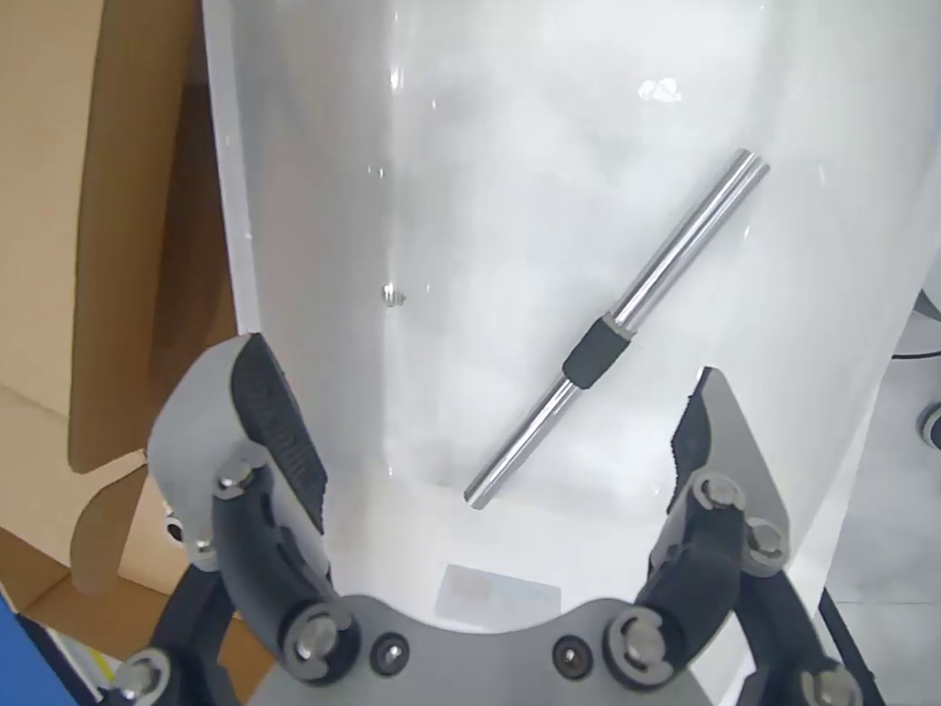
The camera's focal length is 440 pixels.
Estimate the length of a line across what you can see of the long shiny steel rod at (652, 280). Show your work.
Physical span ≈ 23.7 cm
Edge pixels: (471, 505), (756, 154)
Apparent span = √((756 − 471)² + (505 − 154)²) = 452 px
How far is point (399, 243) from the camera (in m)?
0.229
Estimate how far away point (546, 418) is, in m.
0.245
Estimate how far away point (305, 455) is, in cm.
10.5
